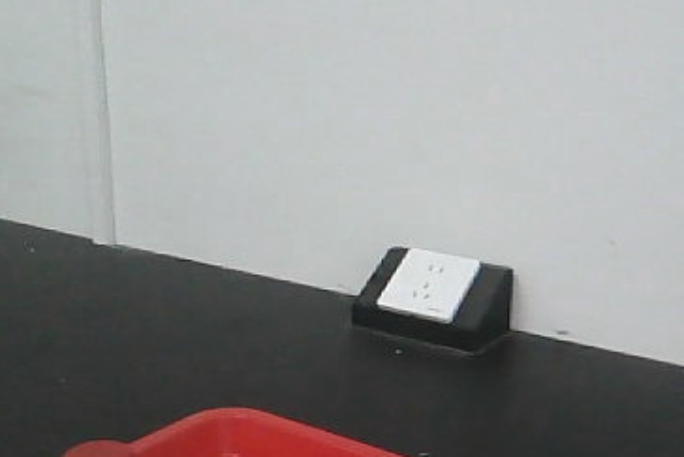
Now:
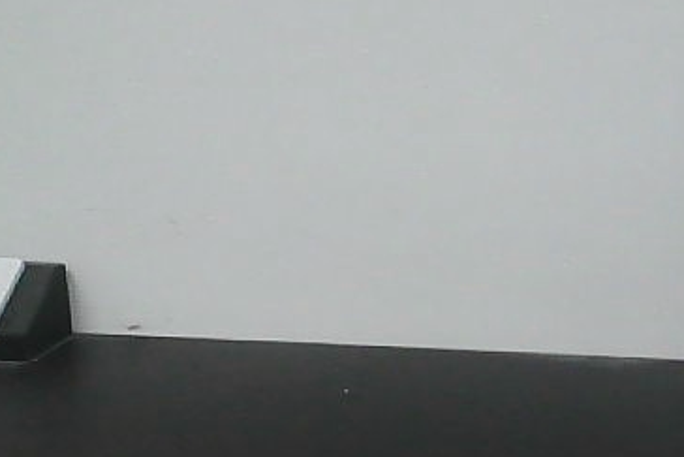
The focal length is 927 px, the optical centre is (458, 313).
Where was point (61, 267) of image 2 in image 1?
[509, 272]
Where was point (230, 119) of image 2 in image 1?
[681, 152]
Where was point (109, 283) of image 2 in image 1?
[547, 290]
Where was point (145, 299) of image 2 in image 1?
[575, 309]
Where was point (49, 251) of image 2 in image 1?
[500, 255]
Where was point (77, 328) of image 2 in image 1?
[514, 326]
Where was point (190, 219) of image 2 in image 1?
[628, 241]
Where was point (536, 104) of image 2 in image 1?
out of view
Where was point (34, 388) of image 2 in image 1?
[479, 381]
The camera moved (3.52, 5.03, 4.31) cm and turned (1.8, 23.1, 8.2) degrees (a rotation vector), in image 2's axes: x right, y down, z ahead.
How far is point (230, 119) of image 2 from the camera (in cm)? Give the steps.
Same point in image 1: (681, 152)
Lens distortion: small
Corrected for the turn = (681, 152) rotated by (-1.8, -23.1, -8.2) degrees = (280, 181)
Disparity in y = 181 − 119 = 62 px
Pixels from centre = 181 − 313 = -132 px
Depth = (focal length × move down − pixels from centre × move ahead) / disparity = (927 × 5.03 − (-132) × 4.31) / 62 = (4662.81 − (-568.92)) / 62 = 5231.73 / 62 = 84.4 cm
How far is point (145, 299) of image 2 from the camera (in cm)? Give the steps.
Same point in image 1: (575, 309)
Lens distortion: small
Corrected for the turn = (575, 309) rotated by (-1.8, -23.1, -8.2) degrees = (195, 349)
Disparity in x = 195 − 145 = 50 px
Pixels from centre = 195 − 458 = -263 px
Depth = (focal length × move right − pixels from centre × move ahead) / disparity = (927 × 3.52 − (-263) × 4.31) / 50 = (3263.04 − (-1133.53)) / 50 = 4396.57 / 50 = 87.9 cm
